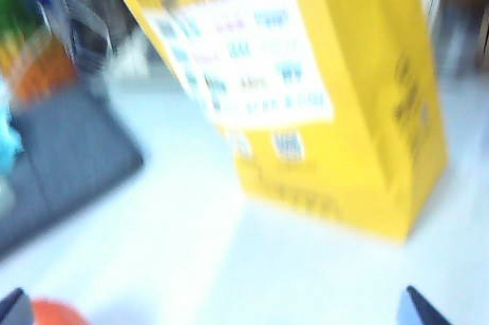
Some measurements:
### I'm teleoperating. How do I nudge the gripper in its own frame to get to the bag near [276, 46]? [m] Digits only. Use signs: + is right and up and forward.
[0.014, -0.031, 0.189]

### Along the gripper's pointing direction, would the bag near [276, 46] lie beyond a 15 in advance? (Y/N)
N.

